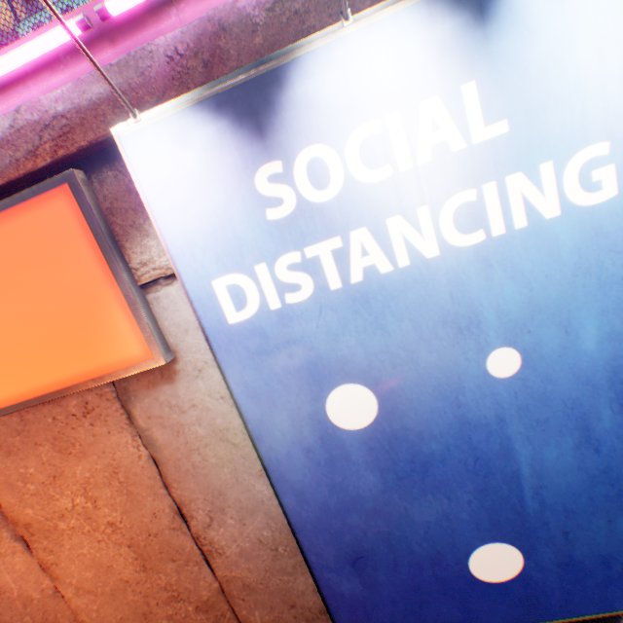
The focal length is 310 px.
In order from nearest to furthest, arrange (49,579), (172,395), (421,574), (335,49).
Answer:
(335,49) → (421,574) → (172,395) → (49,579)

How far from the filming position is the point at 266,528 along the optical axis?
3.28 m

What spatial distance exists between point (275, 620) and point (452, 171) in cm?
489

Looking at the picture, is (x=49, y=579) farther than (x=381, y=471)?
Yes

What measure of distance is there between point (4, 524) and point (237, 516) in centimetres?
276

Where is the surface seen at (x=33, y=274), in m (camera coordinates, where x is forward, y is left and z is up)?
(2.60, 2.32, 0.31)

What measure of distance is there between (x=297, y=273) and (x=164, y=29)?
2367 millimetres

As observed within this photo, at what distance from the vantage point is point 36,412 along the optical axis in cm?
314

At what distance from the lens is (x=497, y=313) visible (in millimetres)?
1883

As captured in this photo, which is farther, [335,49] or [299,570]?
[299,570]

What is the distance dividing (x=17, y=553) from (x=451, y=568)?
478 centimetres

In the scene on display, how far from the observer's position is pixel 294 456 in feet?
7.36

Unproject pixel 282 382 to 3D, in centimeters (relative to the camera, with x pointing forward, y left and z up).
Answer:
(210, 19, -48)

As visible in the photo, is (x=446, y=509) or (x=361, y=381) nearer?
(x=361, y=381)

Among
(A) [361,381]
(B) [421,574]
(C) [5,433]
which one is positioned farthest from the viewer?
(C) [5,433]

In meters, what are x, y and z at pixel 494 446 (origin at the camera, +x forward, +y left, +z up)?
(2.11, -1.24, -0.91)

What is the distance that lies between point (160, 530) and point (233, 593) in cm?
115

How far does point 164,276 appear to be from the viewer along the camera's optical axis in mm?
2650

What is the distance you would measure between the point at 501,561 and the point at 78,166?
4.46 meters

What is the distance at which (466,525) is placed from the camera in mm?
2287

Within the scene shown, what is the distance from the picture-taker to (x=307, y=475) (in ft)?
7.47

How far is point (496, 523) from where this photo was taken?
226 centimetres

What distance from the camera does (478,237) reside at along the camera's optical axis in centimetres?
178
